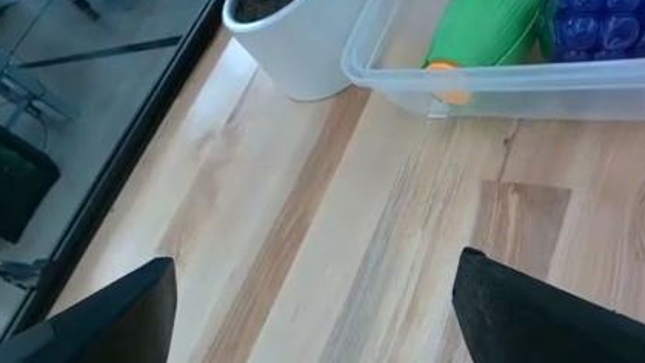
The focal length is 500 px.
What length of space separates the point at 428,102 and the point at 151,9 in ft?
10.767

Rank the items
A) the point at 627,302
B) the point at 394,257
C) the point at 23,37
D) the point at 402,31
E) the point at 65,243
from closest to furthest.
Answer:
the point at 627,302 → the point at 394,257 → the point at 402,31 → the point at 65,243 → the point at 23,37

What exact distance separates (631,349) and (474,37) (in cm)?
20.8

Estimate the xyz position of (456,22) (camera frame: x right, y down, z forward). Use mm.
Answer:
(67, -81, 265)

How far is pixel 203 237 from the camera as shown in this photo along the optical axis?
0.351 metres

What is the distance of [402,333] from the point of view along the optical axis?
0.788 feet

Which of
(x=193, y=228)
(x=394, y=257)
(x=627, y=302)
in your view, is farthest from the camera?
(x=193, y=228)

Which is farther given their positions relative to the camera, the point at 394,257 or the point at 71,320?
the point at 394,257

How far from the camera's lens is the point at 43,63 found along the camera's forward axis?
12.766 feet

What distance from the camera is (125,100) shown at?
2641 mm

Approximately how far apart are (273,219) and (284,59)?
10.4 cm

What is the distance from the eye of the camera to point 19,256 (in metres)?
2.355

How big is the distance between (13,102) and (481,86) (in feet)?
11.228

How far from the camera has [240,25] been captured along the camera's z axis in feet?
1.056

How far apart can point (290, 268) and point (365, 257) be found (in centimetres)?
4.9

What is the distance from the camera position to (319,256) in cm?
28.9

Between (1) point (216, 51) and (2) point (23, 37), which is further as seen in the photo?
(2) point (23, 37)

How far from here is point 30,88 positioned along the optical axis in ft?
9.420

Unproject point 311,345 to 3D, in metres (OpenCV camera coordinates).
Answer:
(-0.006, 0.086, 0.260)

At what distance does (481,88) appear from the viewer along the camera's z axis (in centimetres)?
22.9

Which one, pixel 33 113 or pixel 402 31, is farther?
pixel 33 113

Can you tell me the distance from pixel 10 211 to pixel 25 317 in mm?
2500

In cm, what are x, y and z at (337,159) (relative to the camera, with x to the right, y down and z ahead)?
(0.9, -1.4, 32.2)
